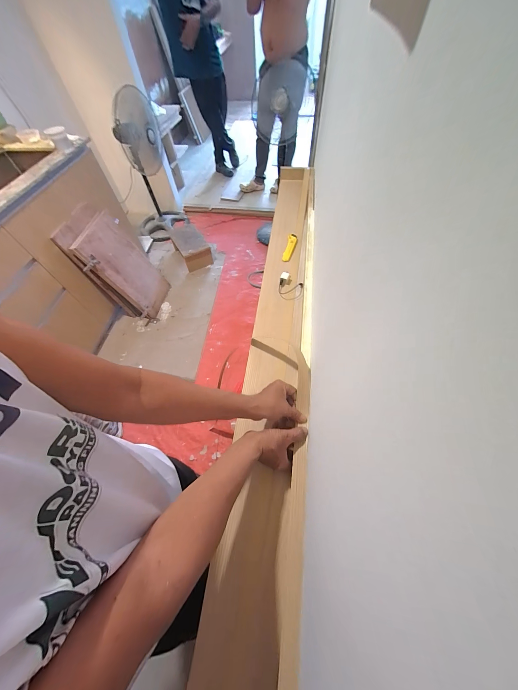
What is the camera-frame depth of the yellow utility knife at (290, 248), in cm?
93.7
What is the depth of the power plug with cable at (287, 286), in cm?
82.8
